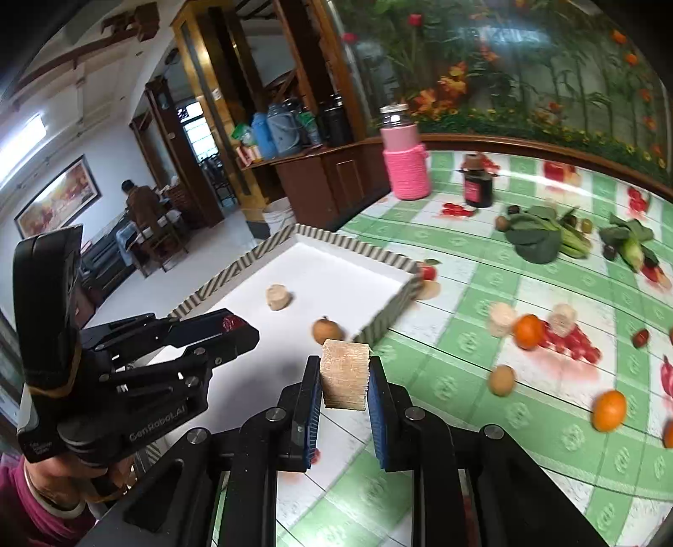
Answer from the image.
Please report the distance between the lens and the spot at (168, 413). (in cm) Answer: 9.0 cm
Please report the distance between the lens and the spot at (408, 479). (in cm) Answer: 14.7 cm
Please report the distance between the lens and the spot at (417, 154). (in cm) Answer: 39.8 cm
